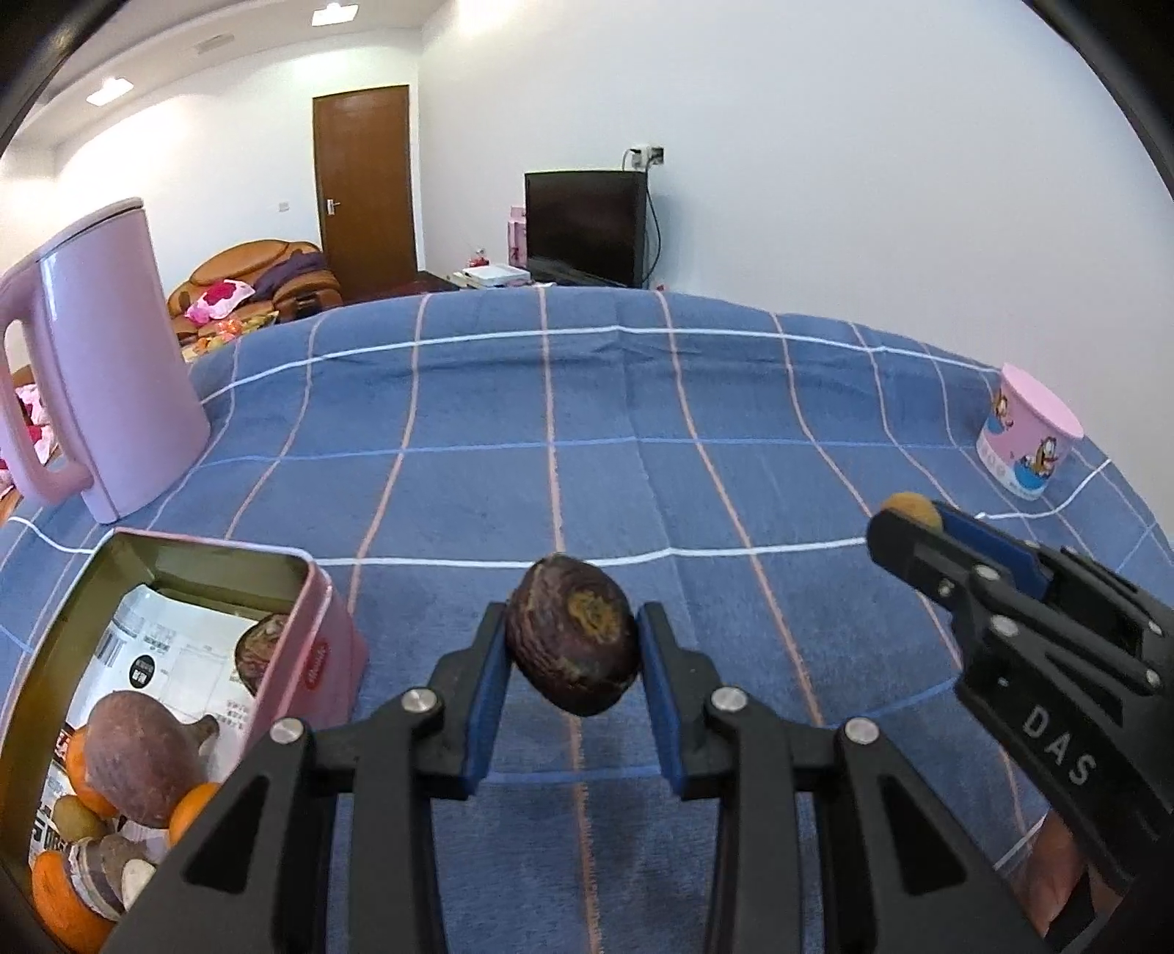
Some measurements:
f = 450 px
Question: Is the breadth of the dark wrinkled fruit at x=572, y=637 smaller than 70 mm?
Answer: Yes.

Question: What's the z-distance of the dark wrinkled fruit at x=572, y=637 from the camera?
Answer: The camera is 100 mm from the dark wrinkled fruit at x=572, y=637.

